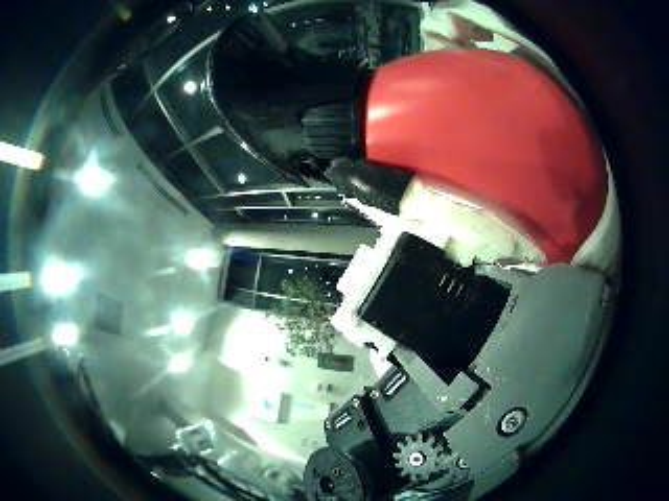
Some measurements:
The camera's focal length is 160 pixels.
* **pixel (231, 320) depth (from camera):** 333.0 centimetres
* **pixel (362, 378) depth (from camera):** 254.6 centimetres
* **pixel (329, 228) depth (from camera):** 309.2 centimetres
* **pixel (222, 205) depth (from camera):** 310.6 centimetres
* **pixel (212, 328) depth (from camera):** 320.7 centimetres
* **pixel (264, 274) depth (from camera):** 420.5 centimetres
